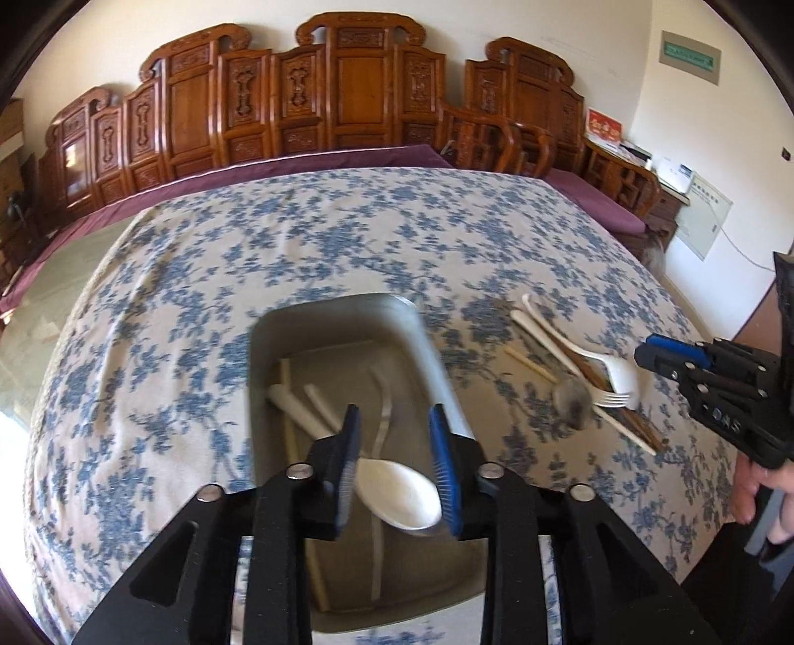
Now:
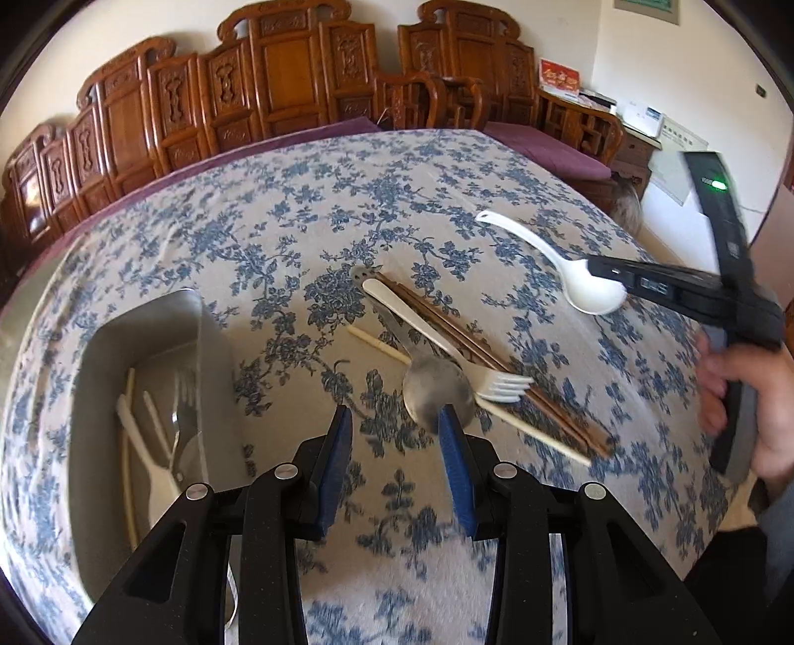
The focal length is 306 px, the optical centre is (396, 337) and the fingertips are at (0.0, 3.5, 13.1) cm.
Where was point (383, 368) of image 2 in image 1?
[534, 381]
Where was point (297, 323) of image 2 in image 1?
[464, 339]
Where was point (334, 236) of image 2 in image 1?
[468, 268]
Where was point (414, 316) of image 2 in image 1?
[552, 345]
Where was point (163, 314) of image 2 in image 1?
[347, 312]
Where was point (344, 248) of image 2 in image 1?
[480, 280]
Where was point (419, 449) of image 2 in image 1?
[565, 439]
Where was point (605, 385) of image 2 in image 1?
[659, 405]
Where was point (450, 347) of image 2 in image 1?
[576, 370]
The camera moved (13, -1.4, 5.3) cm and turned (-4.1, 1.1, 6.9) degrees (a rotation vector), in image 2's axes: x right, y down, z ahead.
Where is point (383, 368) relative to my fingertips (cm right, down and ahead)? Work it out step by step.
Same point in image 1: (534, 381)
Lens distortion: too large to triangulate
Estimated depth ≈ 20.3 cm
Right of the camera = (x - centre x) × depth / focal length = (383 - 396) × 20.3 / 306 = -0.9 cm
Down from the camera = (y - centre y) × depth / focal length = (368 - 337) × 20.3 / 306 = 2.1 cm
From the fingertips = (right, down, depth) - fingertips = (-0.9, 2.1, 20.3) - (0.0, 3.5, 13.1) = (-0.9, -1.4, 7.2) cm
Would closing now pinch that exact spot? no
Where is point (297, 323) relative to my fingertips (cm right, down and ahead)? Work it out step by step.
Same point in image 1: (464, 339)
Lens distortion: small
Without the rotation = (464, 339) rotated by (4.1, -1.1, -6.9) degrees = (457, 309)
Disparity in x = 457 - 297 = 160 px
Pixels from centre = 457 - 396 = 61 px
Depth = (focal length × move right - pixels from centre × move ahead) / disparity = (306 × 13 - 61 × 5.3) / 160 = (3978 - 323.3) / 160 = 3654.7 / 160 = 22.8 cm
Right of the camera ≈ -7.6 cm
Down from the camera ≈ -1.1 cm
From the fingertips = (right, down, depth) - fingertips = (-7.6, -1.1, 22.8) - (0.0, 3.5, 13.1) = (-7.6, -4.6, 9.7) cm
Would closing now pinch that exact spot? no
